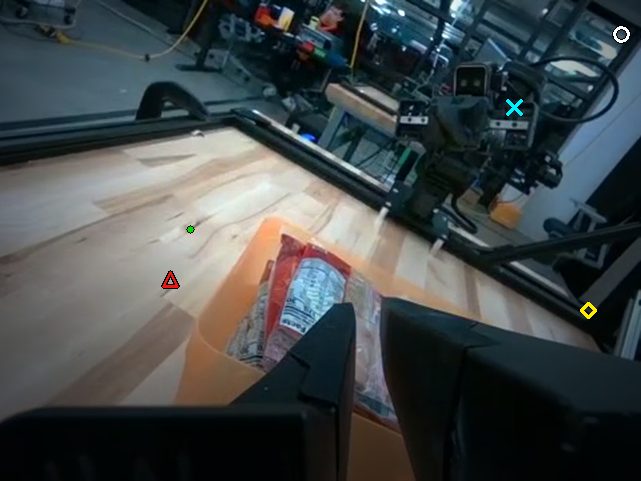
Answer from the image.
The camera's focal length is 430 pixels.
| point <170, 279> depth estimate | 367 millimetres |
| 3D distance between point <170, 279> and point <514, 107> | 514 millimetres |
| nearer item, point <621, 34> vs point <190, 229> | point <190, 229> |
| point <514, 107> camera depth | 603 millimetres |
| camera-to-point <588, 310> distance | 777 millimetres |
